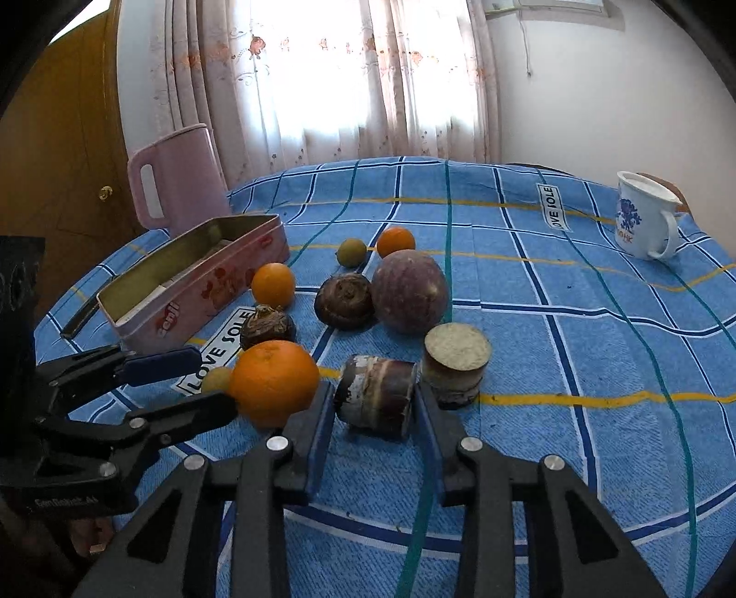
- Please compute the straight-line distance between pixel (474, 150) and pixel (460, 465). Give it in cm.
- Looks like 226.8 cm.
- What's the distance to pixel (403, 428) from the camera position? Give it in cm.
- I'd estimate 11.2 cm.
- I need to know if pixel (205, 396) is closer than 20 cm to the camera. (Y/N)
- Y
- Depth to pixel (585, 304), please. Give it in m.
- Close to 0.172 m.
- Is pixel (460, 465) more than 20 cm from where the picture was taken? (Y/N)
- N
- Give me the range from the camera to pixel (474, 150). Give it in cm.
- Somewhere near 176.7 cm.
